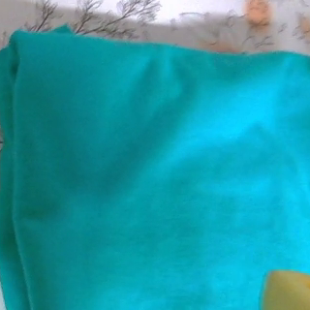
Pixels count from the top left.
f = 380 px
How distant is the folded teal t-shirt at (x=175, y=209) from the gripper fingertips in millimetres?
48
